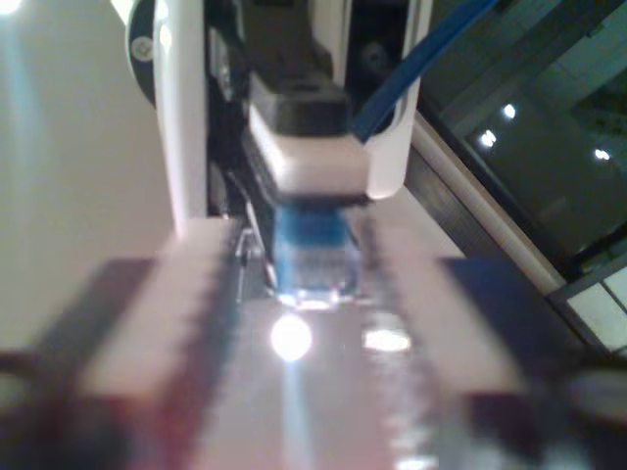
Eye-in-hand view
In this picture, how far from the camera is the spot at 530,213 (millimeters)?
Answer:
around 2837 mm
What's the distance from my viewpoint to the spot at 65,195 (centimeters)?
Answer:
around 127.9 cm
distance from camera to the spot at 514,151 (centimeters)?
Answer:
around 273.1 cm
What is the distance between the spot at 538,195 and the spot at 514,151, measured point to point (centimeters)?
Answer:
around 24.8 cm
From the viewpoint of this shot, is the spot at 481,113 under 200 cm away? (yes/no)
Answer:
no
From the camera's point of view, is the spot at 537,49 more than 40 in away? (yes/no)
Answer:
yes
